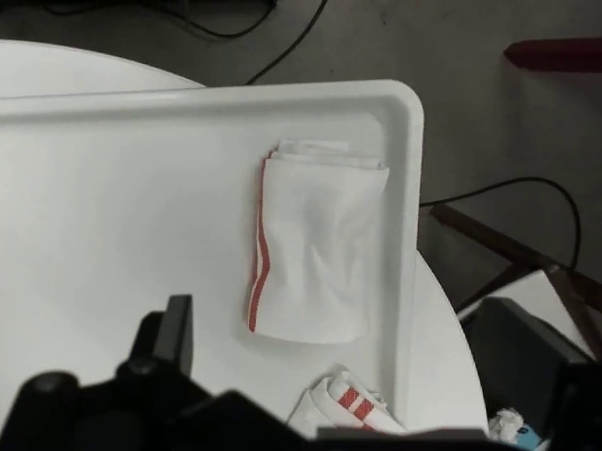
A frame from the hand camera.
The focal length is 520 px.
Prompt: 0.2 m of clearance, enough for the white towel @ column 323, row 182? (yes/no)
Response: Yes.

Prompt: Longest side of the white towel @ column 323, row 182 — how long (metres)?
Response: 0.166 m.

